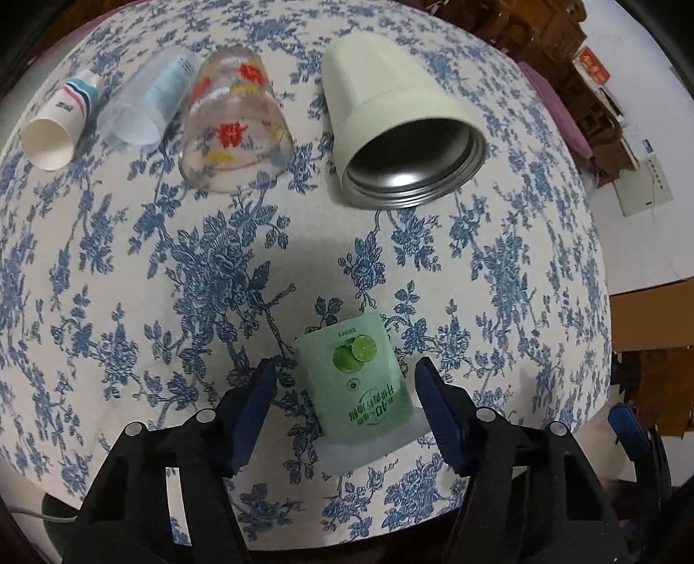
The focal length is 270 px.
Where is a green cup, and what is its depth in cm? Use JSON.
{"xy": [362, 382], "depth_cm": 10.9}
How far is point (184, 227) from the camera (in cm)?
14.1
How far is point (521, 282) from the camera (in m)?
0.21
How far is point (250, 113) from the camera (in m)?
0.10
